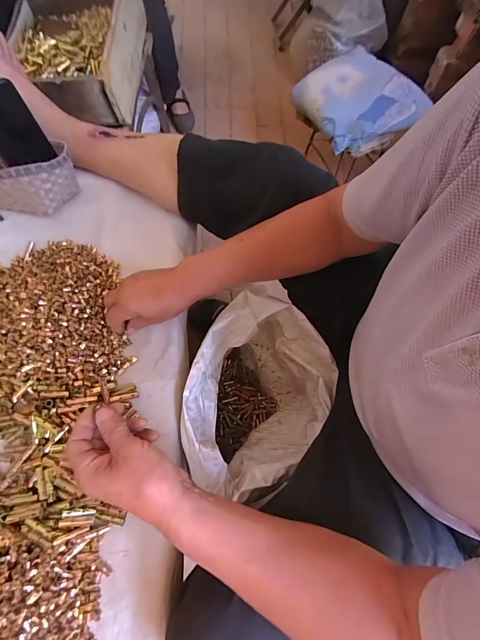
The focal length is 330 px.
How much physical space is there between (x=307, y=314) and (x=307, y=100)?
0.90 metres

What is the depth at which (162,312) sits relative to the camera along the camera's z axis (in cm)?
45.5

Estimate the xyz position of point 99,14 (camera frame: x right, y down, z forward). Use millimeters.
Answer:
(-423, -923, 988)

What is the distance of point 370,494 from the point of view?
0.39m

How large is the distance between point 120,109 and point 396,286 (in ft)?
2.62

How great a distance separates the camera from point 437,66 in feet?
4.67

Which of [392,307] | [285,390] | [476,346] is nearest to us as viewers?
[476,346]

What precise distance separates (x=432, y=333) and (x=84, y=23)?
133.0 cm

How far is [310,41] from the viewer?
1.40m

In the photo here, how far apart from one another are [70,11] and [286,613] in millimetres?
1473

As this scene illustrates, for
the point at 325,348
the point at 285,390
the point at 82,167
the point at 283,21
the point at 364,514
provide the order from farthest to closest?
the point at 283,21, the point at 285,390, the point at 82,167, the point at 325,348, the point at 364,514

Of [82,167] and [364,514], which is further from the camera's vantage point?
[82,167]

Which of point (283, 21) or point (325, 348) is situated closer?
point (325, 348)

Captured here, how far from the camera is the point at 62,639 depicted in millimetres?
369

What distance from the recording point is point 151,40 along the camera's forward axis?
42.86 inches

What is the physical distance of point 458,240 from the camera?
0.25 meters

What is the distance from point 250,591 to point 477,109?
0.42 m

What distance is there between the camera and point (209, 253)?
1.496 feet

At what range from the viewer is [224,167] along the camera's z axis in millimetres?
493

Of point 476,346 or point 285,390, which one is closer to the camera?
point 476,346

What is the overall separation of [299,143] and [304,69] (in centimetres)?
30.0

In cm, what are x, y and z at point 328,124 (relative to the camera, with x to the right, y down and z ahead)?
(28.9, -63.5, 104.8)

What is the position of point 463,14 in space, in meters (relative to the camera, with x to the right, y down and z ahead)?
(0.882, -1.209, 1.263)
